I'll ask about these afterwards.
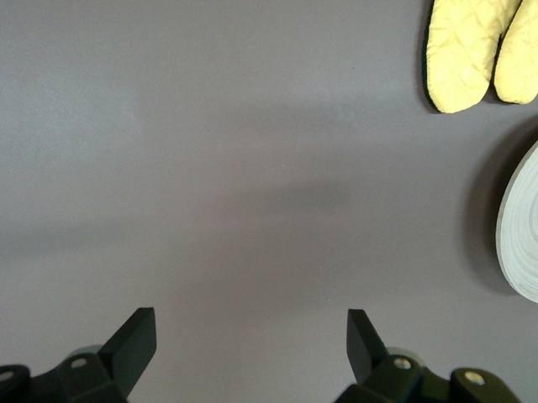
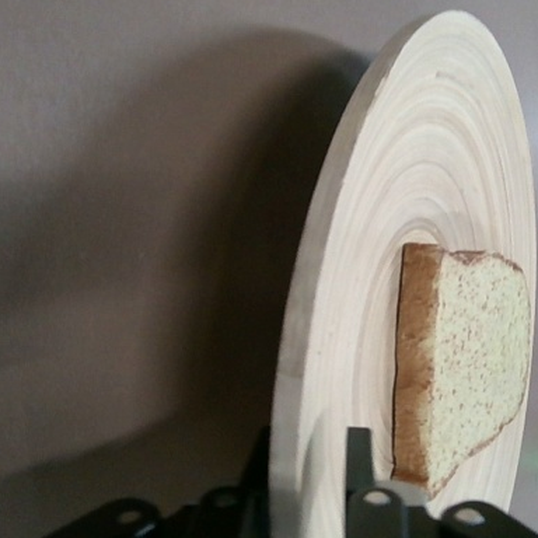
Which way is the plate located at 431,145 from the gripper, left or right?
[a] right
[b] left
[a]

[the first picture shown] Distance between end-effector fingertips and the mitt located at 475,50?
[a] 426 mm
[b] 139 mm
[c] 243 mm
[a]

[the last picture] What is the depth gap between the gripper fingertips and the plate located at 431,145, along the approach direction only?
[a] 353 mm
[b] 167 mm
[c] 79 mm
[c]

